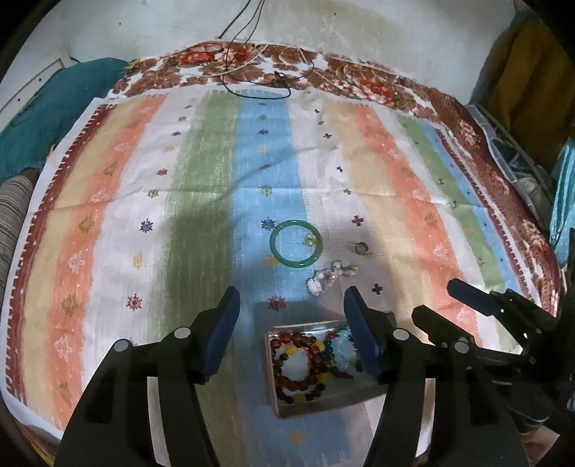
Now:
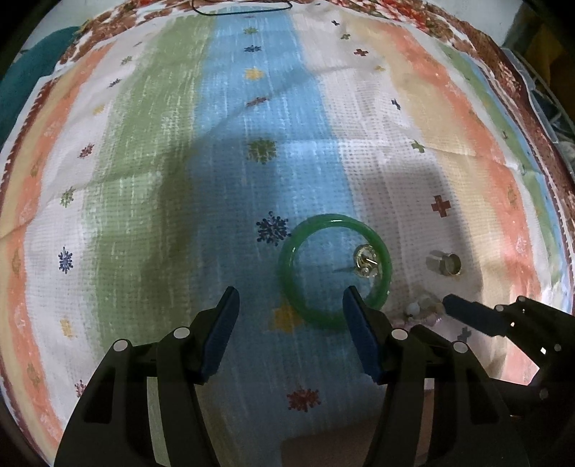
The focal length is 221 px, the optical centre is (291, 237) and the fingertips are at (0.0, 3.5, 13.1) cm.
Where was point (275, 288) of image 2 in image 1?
[267, 247]
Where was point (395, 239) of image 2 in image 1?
[326, 233]
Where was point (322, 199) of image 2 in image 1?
[291, 214]
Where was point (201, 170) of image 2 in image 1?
[237, 196]
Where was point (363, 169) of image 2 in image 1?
[313, 202]
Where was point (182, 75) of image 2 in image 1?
[223, 143]
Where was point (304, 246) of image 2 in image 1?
[281, 232]
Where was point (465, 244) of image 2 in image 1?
[372, 240]
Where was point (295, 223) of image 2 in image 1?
[279, 223]
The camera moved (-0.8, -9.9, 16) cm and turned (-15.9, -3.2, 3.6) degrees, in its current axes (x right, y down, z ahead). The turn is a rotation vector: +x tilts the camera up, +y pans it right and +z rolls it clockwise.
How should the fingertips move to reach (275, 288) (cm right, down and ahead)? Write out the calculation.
Match in image 1: (267, 247)
Lens distortion: small
Corrected for the turn = (267, 247) rotated by (15.9, 3.2, -3.6) degrees = (278, 186)
Shift in y = 186 - 288 = -102 px
Pixels from centre = 186 - 237 = -51 px
Depth = (focal length * move down - pixels from centre * move ahead) / shift = (221 * (-9.9) - (-51) * 16) / (-102) = (-2187.9 - (-816)) / (-102) = -1371.9 / (-102) = 13.5 cm
Right of the camera = (x - centre x) * depth / focal length = (275 - 291) * 13.5 / 221 = -1.0 cm
Down from the camera = (y - centre y) * depth / focal length = (288 - 237) * 13.5 / 221 = 3.1 cm
Offset = (right, down, depth) - fingertips = (-1.0, 3.1, 13.5) - (0.0, 3.5, 13.1) = (-1.0, -0.4, 0.4) cm
Between the fingers? yes
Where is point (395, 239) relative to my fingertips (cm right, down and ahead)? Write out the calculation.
Match in image 1: (326, 233)
Lens distortion: small
Corrected for the turn = (326, 233) rotated by (15.9, 3.2, -3.6) degrees = (338, 167)
Shift in y = 167 - 239 = -72 px
Pixels from centre = 167 - 237 = -70 px
Depth = (focal length * move down - pixels from centre * move ahead) / shift = (221 * (-9.9) - (-70) * 16) / (-72) = (-2187.9 - (-1120)) / (-72) = -1067.9 / (-72) = 14.8 cm
Right of the camera ≈ 7.5 cm
Down from the camera ≈ 0.2 cm
Offset = (right, down, depth) - fingertips = (7.5, 0.2, 14.8) - (0.0, 3.5, 13.1) = (7.5, -3.3, 1.7) cm
Between the fingers? no
